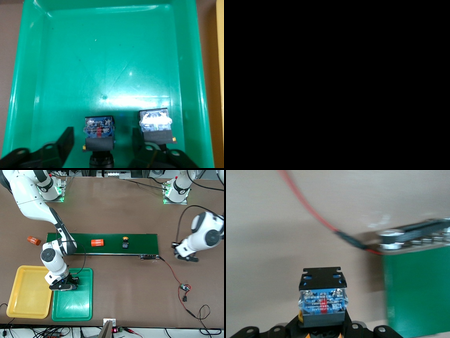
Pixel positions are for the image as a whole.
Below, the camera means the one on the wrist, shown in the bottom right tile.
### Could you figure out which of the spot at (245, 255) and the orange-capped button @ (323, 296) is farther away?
spot at (245, 255)

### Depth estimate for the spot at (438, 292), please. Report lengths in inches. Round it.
9

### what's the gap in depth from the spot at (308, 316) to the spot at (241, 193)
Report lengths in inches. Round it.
4

